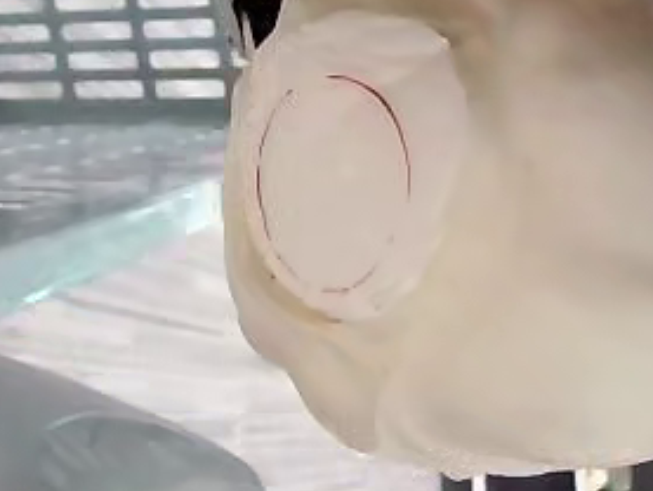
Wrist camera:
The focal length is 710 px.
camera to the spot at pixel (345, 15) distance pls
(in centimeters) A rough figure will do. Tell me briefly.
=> 9 centimeters.
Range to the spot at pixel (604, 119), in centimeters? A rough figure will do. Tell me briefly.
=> Roughly 7 centimeters from the viewpoint.
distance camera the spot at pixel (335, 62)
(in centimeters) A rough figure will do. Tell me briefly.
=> Its depth is about 9 centimeters.
